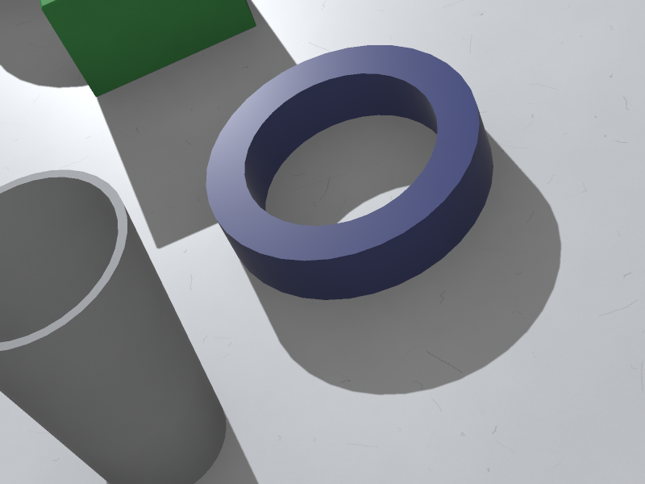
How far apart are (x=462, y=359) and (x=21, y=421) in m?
0.17

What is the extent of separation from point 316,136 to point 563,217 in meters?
0.12

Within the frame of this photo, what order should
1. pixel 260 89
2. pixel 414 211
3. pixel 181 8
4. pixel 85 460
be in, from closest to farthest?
pixel 85 460
pixel 414 211
pixel 260 89
pixel 181 8

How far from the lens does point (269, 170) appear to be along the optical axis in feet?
1.79

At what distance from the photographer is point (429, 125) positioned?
0.54 m

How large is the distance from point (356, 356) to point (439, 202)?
6.2 cm

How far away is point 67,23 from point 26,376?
23.1 cm

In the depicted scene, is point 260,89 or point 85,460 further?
point 260,89

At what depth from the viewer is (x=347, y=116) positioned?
553mm

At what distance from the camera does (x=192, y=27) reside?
1.973ft

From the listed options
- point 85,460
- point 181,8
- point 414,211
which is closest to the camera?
point 85,460

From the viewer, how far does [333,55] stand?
0.55m

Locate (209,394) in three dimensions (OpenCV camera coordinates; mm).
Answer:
(-38, 51, 461)

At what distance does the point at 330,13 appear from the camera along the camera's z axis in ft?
1.97

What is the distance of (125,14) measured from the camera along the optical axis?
0.59 meters

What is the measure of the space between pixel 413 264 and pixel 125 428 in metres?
0.12

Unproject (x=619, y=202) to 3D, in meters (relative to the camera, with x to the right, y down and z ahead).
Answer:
(0.106, -0.014, 0.486)

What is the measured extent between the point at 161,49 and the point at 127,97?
2.6 centimetres

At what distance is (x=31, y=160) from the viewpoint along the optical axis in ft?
1.97

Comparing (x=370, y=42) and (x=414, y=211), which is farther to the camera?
(x=370, y=42)

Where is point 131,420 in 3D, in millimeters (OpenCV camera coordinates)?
(-60, 56, 426)

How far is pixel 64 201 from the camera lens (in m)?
0.43

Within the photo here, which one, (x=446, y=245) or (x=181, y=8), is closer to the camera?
(x=446, y=245)
